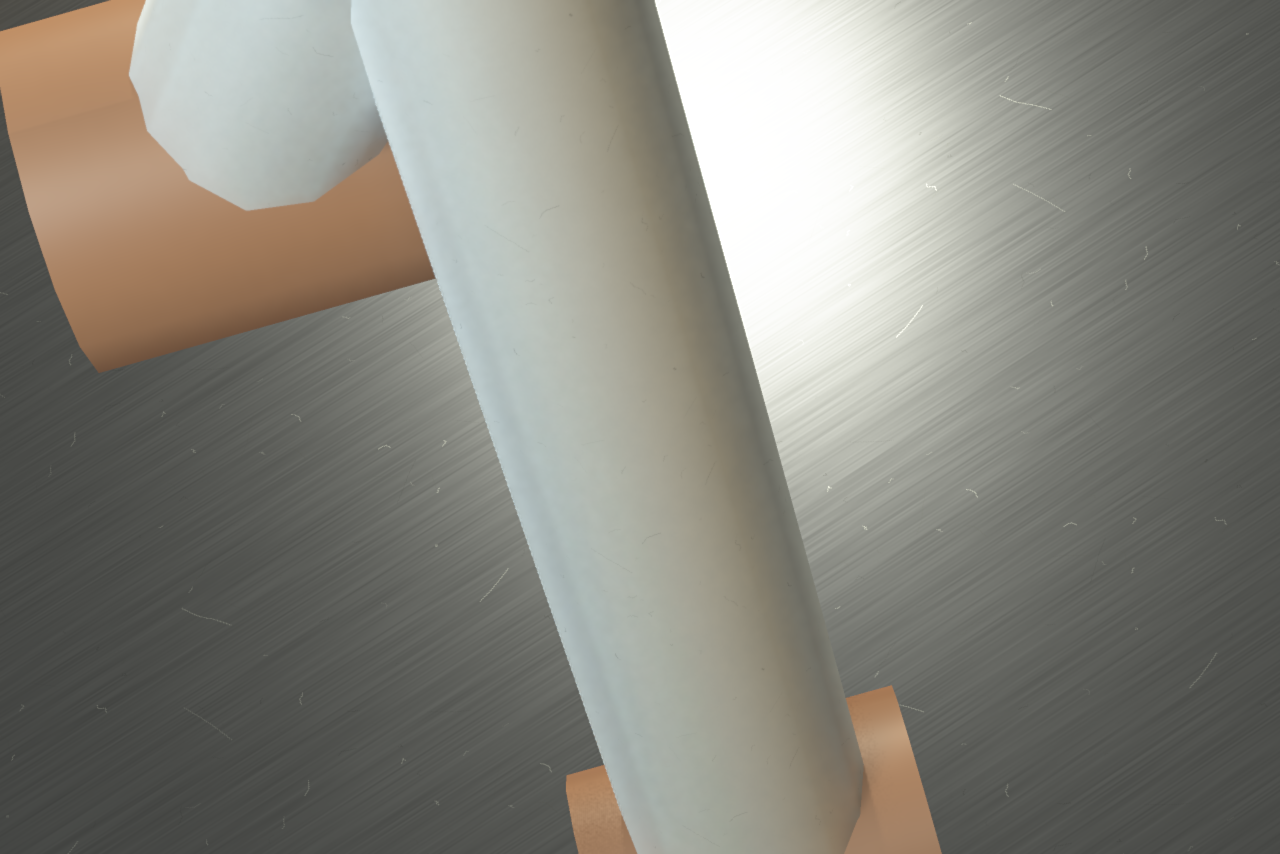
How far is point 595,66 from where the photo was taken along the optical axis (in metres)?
1.045

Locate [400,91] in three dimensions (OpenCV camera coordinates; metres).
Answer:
(-0.060, -0.084, 1.051)

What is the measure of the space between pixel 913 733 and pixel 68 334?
0.405 metres

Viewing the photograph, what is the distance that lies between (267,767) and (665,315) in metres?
0.547

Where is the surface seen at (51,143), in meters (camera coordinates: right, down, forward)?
(-0.158, -0.076, 1.123)

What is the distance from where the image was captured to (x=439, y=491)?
5.453ft

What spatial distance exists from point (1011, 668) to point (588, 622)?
41.4 cm

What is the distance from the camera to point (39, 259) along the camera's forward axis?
1.754 metres

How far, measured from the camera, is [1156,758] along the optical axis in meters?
1.550

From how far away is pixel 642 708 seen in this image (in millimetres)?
1220

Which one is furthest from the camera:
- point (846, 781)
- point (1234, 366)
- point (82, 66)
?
point (1234, 366)

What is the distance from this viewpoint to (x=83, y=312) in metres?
1.136

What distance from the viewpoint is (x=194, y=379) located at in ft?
5.609

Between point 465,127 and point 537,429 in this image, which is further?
point 537,429

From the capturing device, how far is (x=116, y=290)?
1133 mm

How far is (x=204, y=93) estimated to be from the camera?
1091 mm

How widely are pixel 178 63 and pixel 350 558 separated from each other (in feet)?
1.904

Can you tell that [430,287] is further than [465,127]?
Yes

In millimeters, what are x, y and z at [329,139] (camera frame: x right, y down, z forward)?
(-81, -75, 1097)

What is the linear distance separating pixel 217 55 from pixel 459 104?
0.073 metres

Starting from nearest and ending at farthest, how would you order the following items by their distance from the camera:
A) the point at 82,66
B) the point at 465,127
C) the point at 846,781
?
the point at 465,127 → the point at 82,66 → the point at 846,781

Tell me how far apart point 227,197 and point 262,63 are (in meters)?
0.064
